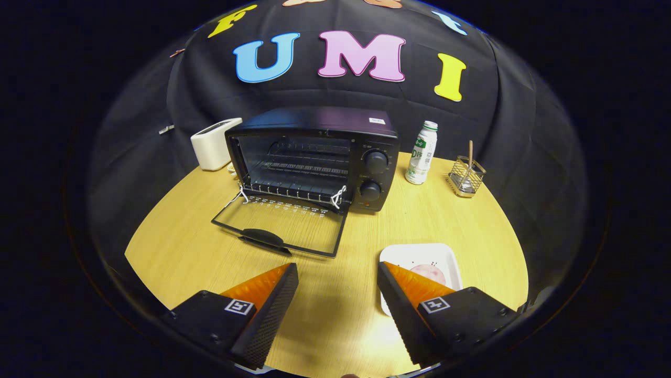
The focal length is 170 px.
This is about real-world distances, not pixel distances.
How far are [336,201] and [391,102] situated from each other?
0.588 m

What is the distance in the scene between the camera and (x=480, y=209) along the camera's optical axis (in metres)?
0.370

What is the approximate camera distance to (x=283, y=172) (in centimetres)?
42.1

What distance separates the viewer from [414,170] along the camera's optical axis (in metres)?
0.450

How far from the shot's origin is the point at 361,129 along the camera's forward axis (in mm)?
249

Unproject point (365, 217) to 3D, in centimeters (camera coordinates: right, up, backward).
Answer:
(5.5, -5.4, -36.6)

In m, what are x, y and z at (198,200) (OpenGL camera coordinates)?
(-0.419, -0.015, -0.380)

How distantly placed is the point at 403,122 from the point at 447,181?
0.377 metres

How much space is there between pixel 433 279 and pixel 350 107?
28.41 inches

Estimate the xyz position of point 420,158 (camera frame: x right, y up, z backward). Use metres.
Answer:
(0.216, 0.115, -0.420)

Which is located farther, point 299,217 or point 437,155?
point 437,155

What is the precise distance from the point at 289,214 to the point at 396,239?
233 millimetres

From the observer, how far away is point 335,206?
32.9 cm

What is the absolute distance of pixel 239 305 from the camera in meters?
0.061

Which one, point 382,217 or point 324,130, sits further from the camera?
point 382,217

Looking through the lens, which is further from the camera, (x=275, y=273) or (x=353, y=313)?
(x=353, y=313)

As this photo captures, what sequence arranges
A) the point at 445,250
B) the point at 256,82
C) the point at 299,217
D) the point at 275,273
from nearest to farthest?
the point at 275,273 < the point at 445,250 < the point at 299,217 < the point at 256,82

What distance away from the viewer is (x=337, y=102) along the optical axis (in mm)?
616

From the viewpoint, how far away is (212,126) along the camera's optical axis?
466mm

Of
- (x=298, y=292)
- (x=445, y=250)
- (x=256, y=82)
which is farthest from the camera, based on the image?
(x=256, y=82)

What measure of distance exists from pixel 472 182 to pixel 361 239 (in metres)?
0.399

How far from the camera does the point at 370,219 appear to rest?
1.186 ft

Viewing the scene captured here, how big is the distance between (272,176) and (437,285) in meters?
0.424
